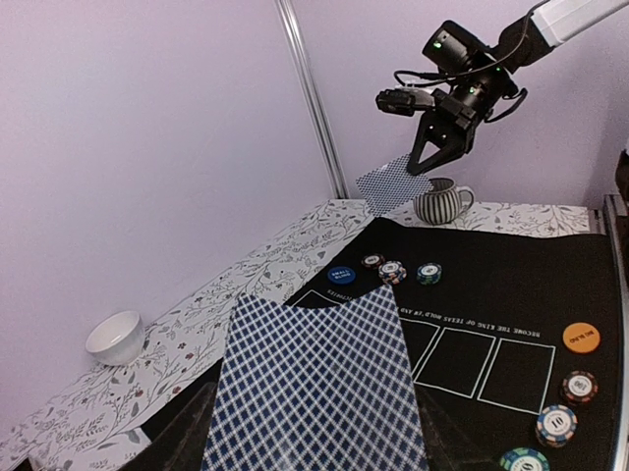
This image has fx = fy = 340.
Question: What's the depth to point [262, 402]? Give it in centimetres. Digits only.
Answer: 8.3

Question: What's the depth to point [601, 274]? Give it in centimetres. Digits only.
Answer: 35.7

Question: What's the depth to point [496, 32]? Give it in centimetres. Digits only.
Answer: 53.3

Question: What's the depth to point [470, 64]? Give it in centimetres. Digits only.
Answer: 37.8

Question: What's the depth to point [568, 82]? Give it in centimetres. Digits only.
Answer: 48.8

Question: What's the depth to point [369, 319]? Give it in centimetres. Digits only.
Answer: 10.7

